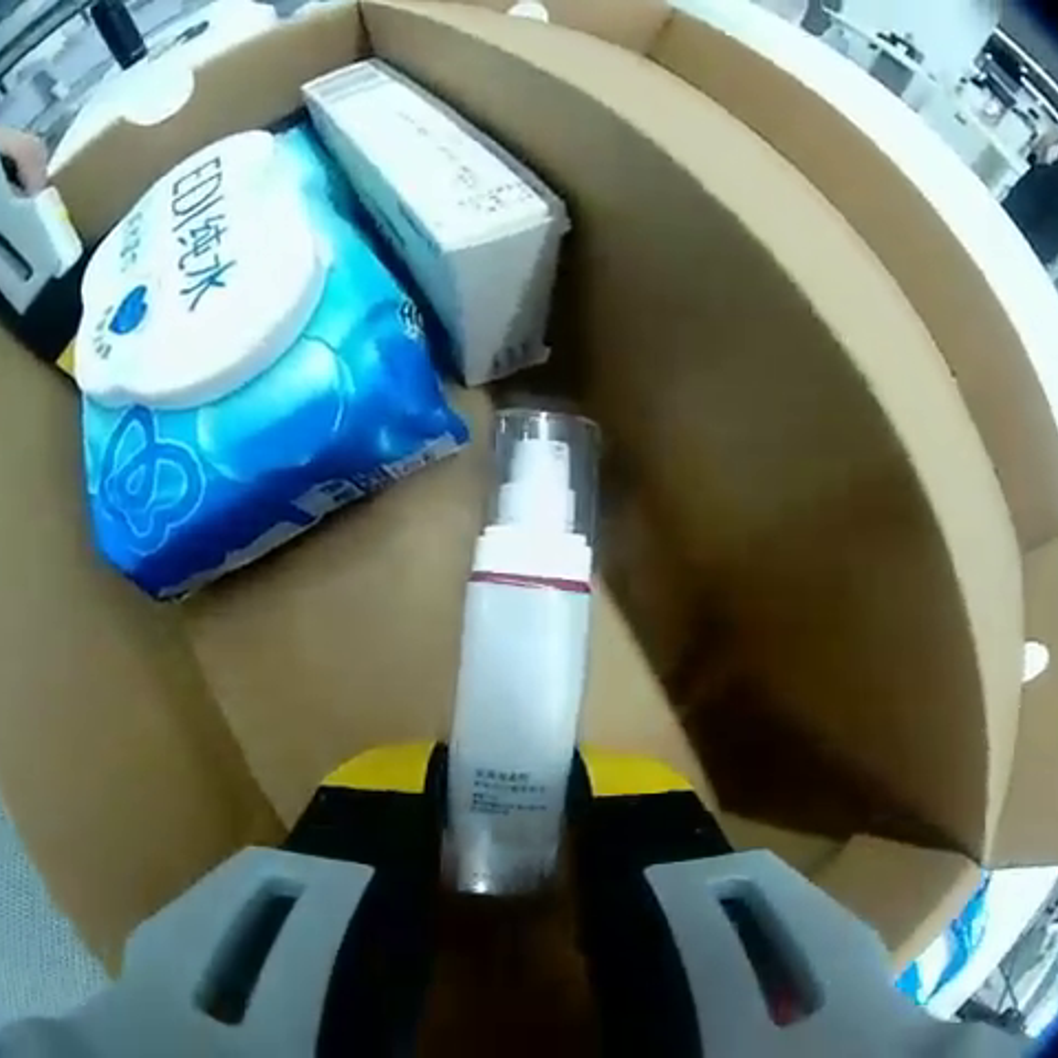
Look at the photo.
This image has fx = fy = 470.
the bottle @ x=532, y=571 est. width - 27 mm.
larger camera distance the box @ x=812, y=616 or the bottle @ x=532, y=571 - The bottle.
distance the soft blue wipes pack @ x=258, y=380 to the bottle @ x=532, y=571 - 71 mm.
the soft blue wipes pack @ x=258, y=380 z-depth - 80 mm.
